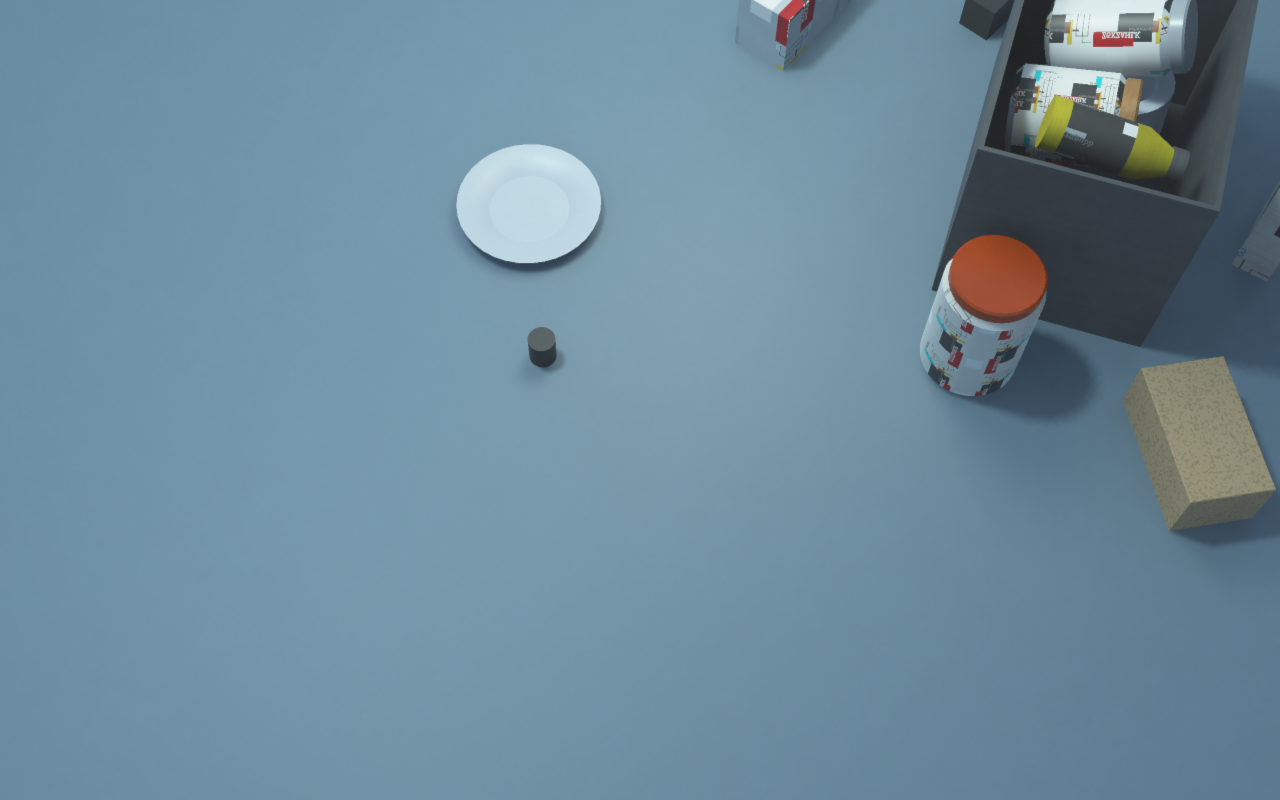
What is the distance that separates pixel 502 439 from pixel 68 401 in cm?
39.9

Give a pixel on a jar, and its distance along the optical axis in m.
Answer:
(1123, 36), 1.382 m

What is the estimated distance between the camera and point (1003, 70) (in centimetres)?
132.0

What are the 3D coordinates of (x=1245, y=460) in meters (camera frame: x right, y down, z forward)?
(0.518, 0.052, 1.326)

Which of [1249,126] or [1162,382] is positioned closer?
[1162,382]

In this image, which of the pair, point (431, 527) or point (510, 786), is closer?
point (510, 786)

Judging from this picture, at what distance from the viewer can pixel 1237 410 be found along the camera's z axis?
1.35m

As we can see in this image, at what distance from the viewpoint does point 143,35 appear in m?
1.61

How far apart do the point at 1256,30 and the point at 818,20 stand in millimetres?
466

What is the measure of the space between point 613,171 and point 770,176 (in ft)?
0.51

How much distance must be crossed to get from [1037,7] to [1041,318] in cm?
31.8

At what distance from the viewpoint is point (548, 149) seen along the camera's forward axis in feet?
5.03

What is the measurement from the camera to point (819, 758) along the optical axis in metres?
1.26

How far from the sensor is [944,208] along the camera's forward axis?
1520 mm

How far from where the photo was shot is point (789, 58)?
159.2 centimetres

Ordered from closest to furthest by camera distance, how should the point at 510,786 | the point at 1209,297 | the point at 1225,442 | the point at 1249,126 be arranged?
the point at 510,786
the point at 1225,442
the point at 1209,297
the point at 1249,126

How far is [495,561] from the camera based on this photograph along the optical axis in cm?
134.2

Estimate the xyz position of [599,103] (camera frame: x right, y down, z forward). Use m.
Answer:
(-0.041, -0.302, 1.578)
